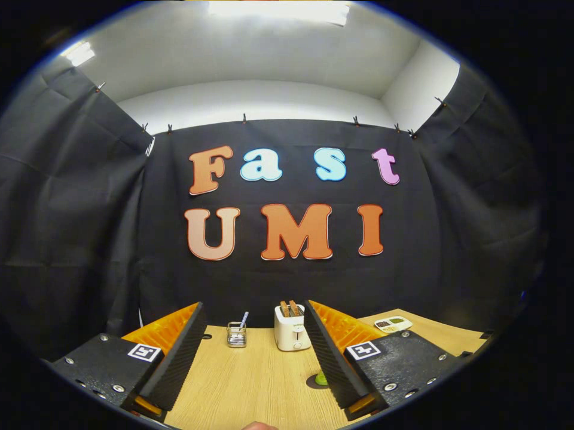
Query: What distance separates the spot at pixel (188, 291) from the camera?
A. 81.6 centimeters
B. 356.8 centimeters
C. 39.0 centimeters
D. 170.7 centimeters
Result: A
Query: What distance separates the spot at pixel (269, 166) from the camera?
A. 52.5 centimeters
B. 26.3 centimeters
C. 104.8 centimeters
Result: C
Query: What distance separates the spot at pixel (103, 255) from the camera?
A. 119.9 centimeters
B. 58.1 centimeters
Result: B
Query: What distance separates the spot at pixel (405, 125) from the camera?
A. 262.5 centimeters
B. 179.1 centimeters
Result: B
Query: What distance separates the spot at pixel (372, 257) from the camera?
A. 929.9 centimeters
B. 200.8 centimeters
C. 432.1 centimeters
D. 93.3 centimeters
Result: D
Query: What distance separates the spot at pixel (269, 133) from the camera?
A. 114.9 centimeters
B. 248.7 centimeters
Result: A
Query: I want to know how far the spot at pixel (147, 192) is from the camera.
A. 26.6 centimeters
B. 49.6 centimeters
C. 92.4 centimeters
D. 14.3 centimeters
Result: C
